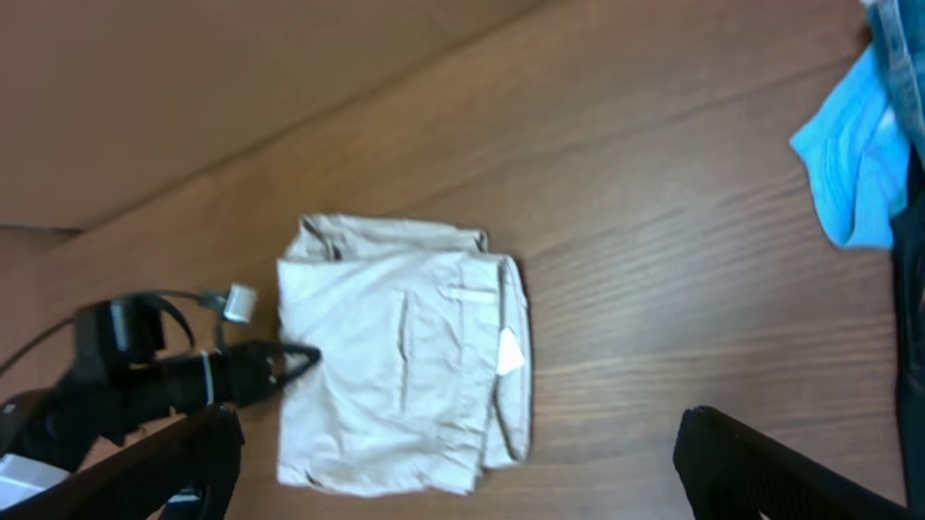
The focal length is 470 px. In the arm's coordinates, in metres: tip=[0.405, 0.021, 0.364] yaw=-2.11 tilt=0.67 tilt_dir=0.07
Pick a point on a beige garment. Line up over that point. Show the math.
Beige garment: at (406, 416)
Going straight down, the gripper lands at: (626, 334)
Gap right in the picture ≈ -0.219 m
Gap up in the picture ≈ -0.090 m
Picture right, in the arm's axes = (cos(yaw), sin(yaw)) = (cos(-2.11), sin(-2.11)) = (-0.513, -0.858)
Picture up, in the arm's axes = (-sin(yaw), cos(yaw)) = (0.858, -0.513)
Move = gap right × picture right + gap up × picture up = -0.219 × (-0.513, -0.858) + (-0.090) × (0.858, -0.513) = (0.035, 0.234) m
Target = tip + move = (0.405, 0.021) + (0.035, 0.234) = (0.440, 0.255) m
Length of the move = √(0.035² + 0.234²) = 0.237 m
Lined up before moving (within 0.02 m)? 0.237 ≥ 0.02, so no
